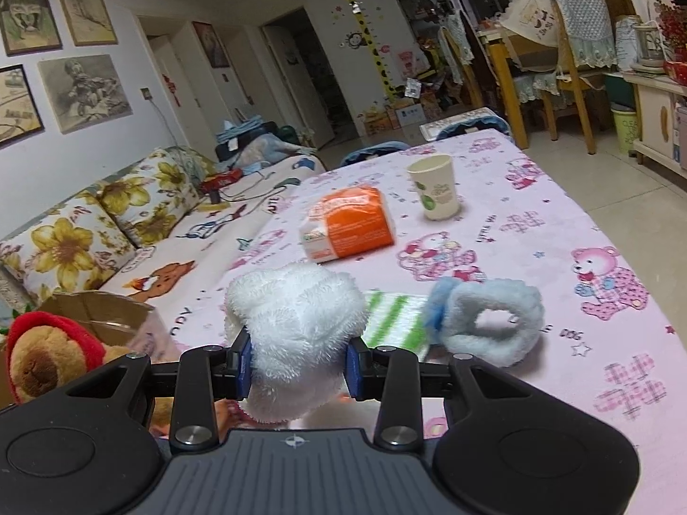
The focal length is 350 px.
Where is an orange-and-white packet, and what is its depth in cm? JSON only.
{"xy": [351, 227], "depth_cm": 41.7}
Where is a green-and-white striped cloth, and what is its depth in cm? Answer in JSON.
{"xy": [393, 322], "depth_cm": 28.4}
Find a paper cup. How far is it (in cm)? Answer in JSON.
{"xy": [433, 189], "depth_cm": 40.6}
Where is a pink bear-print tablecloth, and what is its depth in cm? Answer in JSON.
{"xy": [531, 241], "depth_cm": 29.2}
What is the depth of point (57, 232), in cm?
94.6
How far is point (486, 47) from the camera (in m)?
1.432
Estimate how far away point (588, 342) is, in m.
0.166
